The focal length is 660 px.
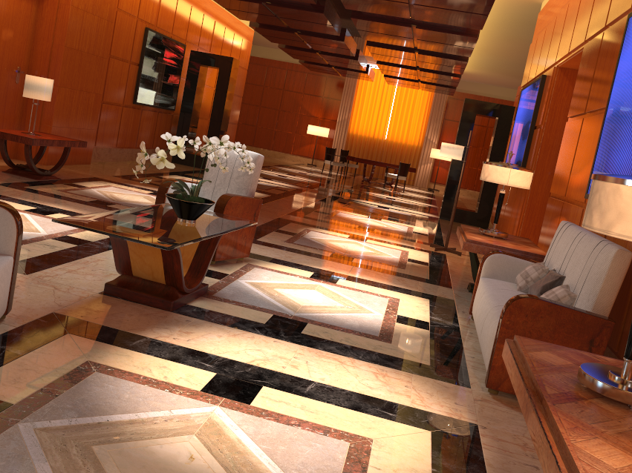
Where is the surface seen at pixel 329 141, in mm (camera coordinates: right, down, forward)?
(516, -3667, 25340)

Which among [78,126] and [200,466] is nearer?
[200,466]

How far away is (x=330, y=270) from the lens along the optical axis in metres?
6.22

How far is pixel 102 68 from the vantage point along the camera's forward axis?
10578 millimetres

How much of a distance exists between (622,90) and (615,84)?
263mm

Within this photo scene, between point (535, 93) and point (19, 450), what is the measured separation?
8514mm

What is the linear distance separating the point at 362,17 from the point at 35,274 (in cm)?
836

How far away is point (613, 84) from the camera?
5.10 m

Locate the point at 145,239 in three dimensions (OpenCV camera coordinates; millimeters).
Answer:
(-931, 14, 3560)

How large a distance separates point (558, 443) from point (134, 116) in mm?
11850

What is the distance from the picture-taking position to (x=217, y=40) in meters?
16.0

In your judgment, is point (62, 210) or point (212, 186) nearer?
point (212, 186)

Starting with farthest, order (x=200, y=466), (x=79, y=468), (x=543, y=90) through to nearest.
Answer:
(x=543, y=90) → (x=200, y=466) → (x=79, y=468)

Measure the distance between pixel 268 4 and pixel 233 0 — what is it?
0.67 meters

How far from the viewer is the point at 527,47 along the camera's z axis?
50.9ft

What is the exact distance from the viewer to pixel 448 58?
13.7 meters

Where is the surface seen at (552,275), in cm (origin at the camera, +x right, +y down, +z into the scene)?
(154, 25, 438)

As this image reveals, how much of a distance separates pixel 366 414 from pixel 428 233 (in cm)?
782

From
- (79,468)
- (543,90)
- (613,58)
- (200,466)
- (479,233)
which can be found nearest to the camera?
(79,468)

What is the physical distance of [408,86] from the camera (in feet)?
69.0

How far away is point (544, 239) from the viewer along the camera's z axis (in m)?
6.79

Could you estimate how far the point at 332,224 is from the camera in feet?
31.1

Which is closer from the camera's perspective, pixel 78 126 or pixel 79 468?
pixel 79 468
